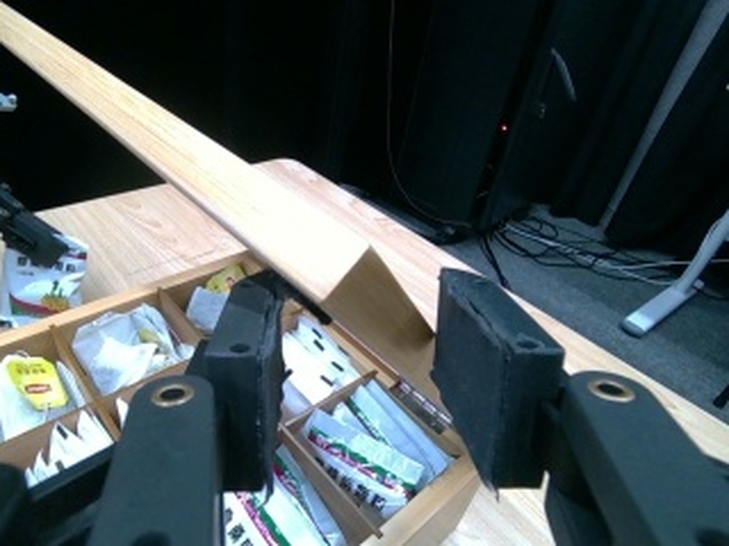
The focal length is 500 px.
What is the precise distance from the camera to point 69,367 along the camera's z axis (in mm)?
268

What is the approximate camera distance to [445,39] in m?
1.524

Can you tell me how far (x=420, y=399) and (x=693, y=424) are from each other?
27.1 centimetres

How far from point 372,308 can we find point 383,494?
0.180m

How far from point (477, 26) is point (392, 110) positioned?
0.366 m

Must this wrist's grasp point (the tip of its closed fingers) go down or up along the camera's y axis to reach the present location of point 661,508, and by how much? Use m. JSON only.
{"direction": "down", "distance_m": 0.017}

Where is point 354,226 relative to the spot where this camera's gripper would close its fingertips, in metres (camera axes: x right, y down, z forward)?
(-0.011, -0.061, 0.470)

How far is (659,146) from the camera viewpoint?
6.281 ft

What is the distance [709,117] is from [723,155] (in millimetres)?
146

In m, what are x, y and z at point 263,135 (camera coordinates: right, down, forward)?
(-0.324, -0.438, 1.549)

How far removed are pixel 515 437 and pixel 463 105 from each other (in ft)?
5.353

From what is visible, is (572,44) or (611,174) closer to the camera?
(572,44)

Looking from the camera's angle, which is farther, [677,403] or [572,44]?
[572,44]

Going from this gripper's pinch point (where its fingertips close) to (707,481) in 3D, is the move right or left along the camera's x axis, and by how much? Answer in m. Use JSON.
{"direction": "right", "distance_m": 0.038}

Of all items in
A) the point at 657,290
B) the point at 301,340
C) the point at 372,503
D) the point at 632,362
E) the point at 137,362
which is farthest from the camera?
the point at 657,290

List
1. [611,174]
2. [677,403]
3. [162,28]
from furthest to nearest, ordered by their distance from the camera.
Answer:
[611,174], [162,28], [677,403]

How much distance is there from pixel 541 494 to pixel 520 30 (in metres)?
1.400

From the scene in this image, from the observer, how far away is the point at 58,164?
37.55 inches

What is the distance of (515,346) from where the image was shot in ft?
0.243

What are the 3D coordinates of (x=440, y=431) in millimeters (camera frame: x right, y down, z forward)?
(41, 87, 276)

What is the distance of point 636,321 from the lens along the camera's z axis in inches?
64.60

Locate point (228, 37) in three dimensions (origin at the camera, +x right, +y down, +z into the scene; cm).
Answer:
(-35.9, -62.3, 127.5)

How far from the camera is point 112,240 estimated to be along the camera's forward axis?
0.481m

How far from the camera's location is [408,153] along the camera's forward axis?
5.732 ft

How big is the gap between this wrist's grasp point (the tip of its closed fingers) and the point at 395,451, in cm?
16.1

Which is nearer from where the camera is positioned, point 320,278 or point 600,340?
point 320,278

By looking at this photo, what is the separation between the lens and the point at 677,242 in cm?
202.7
